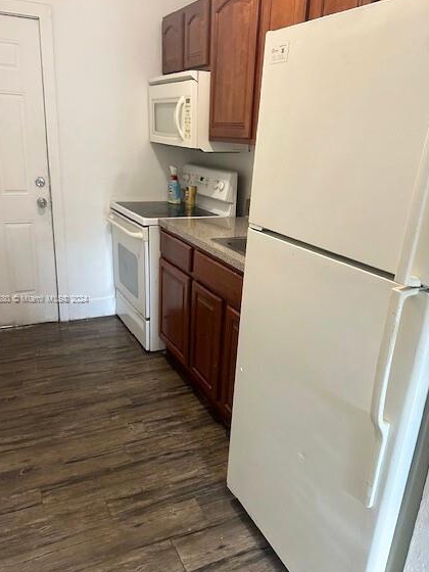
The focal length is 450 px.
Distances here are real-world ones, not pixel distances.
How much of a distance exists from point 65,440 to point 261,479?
106 cm

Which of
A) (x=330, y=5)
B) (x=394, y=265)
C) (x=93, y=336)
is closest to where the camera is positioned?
(x=394, y=265)

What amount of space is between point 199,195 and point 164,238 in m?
0.64

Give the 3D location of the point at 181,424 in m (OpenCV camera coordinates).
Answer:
(-0.17, 0.72, 2.32)

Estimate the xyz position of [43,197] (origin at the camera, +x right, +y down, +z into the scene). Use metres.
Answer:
(-1.21, -0.62, 3.23)

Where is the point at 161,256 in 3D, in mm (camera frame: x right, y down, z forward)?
(-328, -180, 2824)

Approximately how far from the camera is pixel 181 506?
5.95 feet

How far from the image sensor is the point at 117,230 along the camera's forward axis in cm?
326

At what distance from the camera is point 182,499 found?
1.84 metres

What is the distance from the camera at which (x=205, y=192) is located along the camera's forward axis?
10.2 ft

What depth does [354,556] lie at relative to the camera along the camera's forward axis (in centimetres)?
116

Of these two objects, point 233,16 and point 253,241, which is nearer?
point 253,241

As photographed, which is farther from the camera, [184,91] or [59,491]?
[184,91]

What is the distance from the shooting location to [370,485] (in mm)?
1072

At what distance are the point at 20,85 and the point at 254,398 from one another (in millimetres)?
2618

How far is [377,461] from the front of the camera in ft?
3.44

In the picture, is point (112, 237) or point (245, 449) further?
point (112, 237)

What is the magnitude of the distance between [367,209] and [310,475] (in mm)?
783

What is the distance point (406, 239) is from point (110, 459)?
5.51 feet

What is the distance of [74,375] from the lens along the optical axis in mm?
2748

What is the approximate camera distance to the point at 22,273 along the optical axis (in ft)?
10.9

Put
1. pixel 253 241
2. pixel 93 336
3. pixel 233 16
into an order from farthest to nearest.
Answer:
1. pixel 93 336
2. pixel 233 16
3. pixel 253 241

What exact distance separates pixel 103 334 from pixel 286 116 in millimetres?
2444
